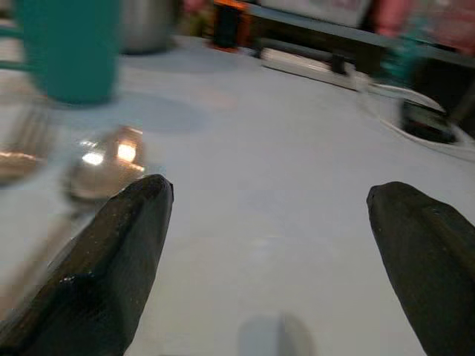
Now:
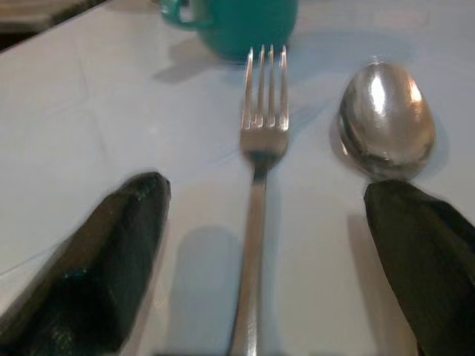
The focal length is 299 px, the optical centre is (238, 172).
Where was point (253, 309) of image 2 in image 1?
out of view
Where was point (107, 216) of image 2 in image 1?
on the gripper
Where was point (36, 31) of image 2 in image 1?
out of view
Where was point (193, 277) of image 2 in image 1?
out of view
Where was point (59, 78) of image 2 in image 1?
out of view
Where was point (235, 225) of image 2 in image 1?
out of view
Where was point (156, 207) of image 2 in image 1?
on the gripper
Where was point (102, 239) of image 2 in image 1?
on the gripper
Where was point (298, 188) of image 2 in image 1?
[10, 204]
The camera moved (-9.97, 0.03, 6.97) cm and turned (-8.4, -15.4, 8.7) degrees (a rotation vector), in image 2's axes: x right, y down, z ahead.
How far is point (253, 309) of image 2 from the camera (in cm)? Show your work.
In image 1: out of view, so can't triangulate
Depth: about 8.7 cm
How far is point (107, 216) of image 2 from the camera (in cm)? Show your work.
In image 1: it moves with the camera, so can't triangulate
Depth: about 6.9 cm
